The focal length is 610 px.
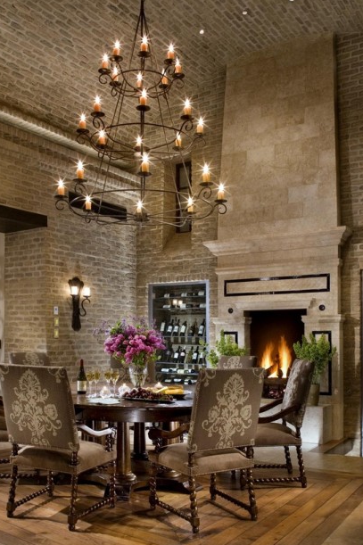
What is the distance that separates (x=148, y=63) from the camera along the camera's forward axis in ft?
27.7

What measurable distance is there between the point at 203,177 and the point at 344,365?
413 cm

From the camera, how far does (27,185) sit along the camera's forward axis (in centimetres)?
858

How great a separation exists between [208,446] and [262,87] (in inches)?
244

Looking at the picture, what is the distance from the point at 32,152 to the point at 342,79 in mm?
4444

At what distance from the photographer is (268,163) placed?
856 cm

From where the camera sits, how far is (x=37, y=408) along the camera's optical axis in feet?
13.0

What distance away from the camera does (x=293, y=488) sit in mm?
4996

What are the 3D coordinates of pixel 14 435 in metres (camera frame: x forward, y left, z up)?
(4.13, 1.12, -1.09)

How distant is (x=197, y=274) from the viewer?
9.62 meters

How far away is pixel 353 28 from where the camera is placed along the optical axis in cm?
805

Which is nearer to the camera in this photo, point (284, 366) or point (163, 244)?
point (284, 366)

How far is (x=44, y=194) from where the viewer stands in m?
8.85

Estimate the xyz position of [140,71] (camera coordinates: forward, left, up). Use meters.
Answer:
(4.81, 0.33, 1.61)

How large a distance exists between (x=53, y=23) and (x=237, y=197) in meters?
3.43

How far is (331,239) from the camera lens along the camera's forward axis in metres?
7.93

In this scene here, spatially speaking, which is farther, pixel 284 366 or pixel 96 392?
pixel 284 366

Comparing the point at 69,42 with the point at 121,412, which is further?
the point at 69,42

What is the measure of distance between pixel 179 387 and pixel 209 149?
512cm

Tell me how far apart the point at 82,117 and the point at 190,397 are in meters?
2.40

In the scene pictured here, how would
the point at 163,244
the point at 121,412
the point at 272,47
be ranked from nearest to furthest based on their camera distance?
the point at 121,412
the point at 272,47
the point at 163,244

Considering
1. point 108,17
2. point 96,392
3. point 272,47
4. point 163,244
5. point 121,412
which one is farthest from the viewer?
point 163,244

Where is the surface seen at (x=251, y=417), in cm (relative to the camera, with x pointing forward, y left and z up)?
(417, -47, -97)
